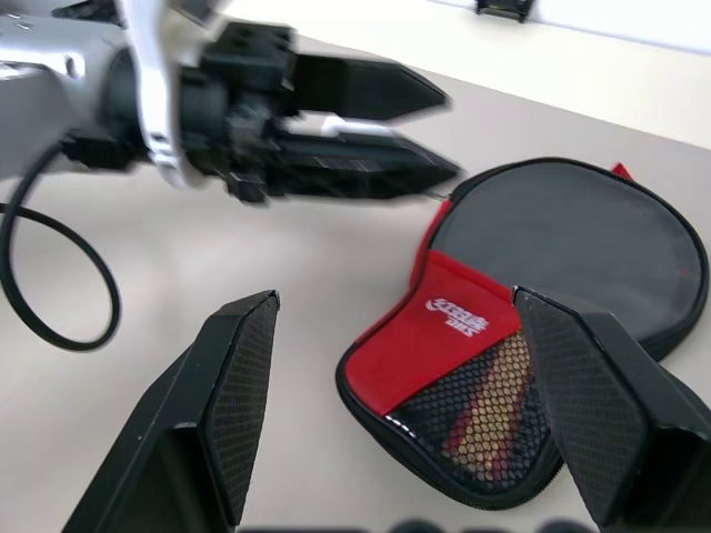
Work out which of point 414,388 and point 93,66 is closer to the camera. point 93,66
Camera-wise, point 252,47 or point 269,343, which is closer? point 269,343
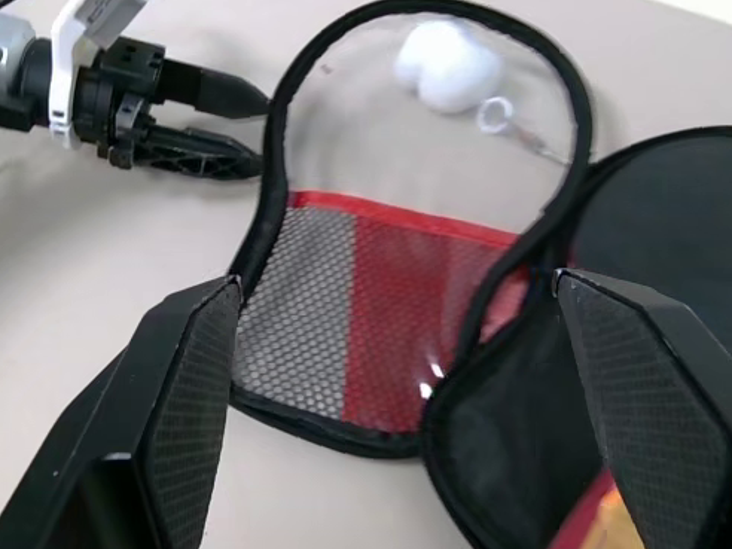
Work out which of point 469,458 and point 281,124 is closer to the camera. point 469,458
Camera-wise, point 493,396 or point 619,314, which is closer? point 619,314
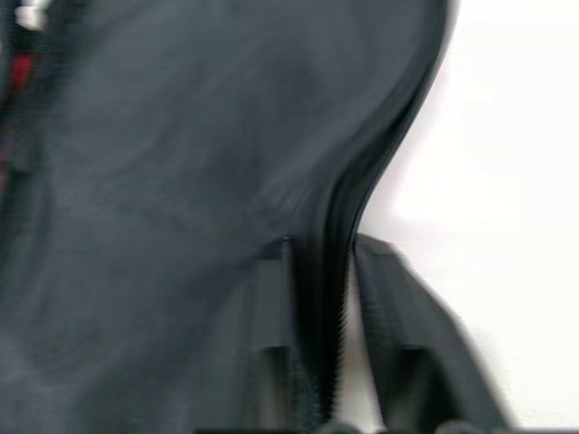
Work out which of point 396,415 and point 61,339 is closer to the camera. point 396,415
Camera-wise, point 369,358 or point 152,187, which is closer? point 369,358
